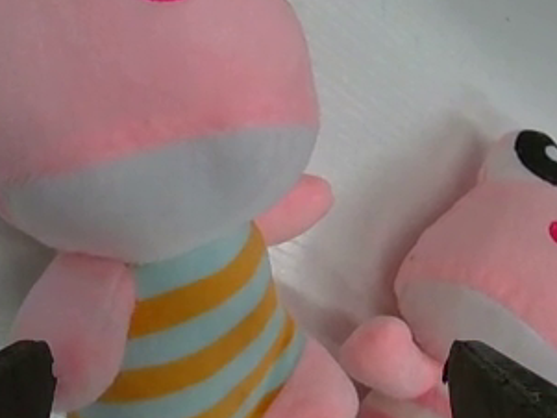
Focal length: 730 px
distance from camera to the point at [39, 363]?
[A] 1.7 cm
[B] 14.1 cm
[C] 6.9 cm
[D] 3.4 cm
B
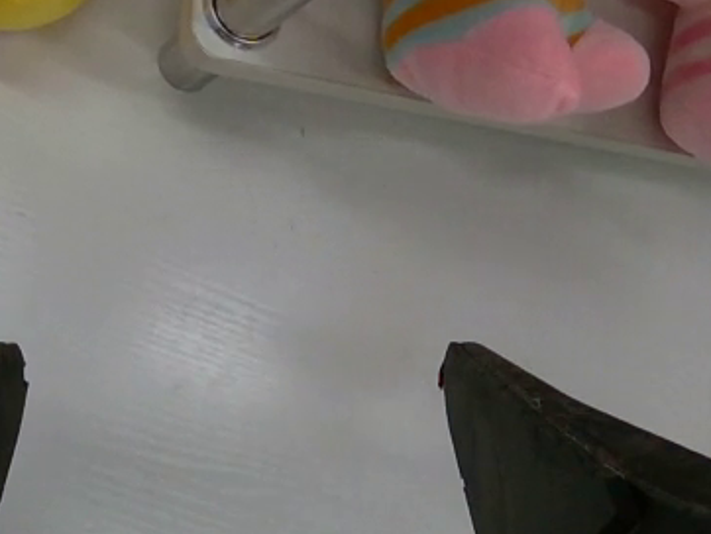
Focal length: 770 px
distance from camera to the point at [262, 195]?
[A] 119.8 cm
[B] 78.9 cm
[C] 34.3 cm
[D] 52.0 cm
C
